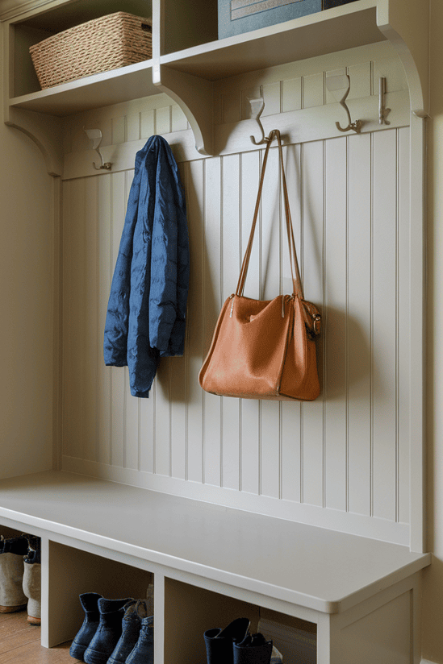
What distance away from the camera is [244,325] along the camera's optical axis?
2098 millimetres

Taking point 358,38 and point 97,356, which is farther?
point 97,356

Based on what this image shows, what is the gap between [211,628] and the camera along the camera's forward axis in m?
2.07

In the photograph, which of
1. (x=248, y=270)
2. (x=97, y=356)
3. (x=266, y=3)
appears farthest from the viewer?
(x=97, y=356)

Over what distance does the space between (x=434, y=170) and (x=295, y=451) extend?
0.86 m

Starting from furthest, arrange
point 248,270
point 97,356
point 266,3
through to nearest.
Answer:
1. point 97,356
2. point 248,270
3. point 266,3

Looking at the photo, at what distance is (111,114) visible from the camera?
105 inches

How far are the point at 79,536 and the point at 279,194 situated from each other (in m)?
1.13

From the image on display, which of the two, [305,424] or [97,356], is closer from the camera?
[305,424]

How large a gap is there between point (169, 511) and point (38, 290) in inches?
39.6

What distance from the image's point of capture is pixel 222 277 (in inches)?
93.1

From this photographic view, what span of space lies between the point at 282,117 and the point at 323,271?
0.47 meters

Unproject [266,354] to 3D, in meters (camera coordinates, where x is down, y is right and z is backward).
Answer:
(0.06, 0.12, -2.07)

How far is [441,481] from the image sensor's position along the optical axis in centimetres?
196

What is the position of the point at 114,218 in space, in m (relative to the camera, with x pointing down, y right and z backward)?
(-0.40, -0.38, -2.68)

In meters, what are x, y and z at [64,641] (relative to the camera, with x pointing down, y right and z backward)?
(0.93, -0.48, -2.32)

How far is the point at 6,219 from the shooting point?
2.69 metres

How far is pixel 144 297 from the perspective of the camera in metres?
2.37

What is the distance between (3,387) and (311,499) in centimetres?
119

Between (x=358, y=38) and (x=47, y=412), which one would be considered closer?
(x=358, y=38)

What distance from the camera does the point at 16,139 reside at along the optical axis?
8.87 feet

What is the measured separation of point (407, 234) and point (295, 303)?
0.34 meters

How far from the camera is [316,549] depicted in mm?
1974
